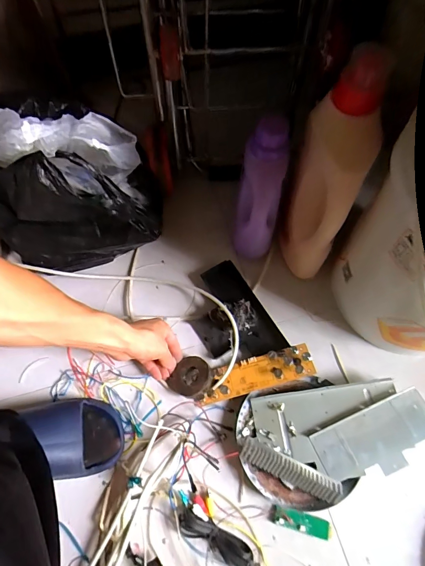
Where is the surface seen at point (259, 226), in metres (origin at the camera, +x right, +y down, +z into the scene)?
(0.083, -0.101, 0.616)

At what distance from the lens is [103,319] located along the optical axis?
0.46 m

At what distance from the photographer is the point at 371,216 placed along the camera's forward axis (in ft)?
1.76

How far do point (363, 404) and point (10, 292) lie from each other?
0.53m

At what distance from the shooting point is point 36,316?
0.38 m

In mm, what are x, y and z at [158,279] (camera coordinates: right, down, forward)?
(-108, -8, 695)

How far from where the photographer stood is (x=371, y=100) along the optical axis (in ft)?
1.46

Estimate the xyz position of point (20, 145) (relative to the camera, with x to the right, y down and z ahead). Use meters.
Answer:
(-0.229, -0.163, 0.415)

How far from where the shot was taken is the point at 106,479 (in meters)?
0.55

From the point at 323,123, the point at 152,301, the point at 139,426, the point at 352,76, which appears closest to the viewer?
the point at 352,76

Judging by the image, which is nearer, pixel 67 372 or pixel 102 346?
pixel 102 346

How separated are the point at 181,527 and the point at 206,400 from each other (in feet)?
0.59

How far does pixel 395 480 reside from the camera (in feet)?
1.78

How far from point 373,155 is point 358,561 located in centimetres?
56.8

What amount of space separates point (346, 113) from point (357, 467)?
0.51m

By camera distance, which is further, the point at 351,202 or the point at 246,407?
the point at 246,407

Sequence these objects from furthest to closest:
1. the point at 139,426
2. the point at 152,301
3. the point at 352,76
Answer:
the point at 152,301, the point at 139,426, the point at 352,76

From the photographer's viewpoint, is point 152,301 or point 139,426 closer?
point 139,426

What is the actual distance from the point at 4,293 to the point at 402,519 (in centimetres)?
62.3

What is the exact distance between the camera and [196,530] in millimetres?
503

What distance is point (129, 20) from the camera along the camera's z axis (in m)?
0.85

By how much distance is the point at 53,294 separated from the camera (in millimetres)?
396

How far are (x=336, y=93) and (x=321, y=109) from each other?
1.26 inches
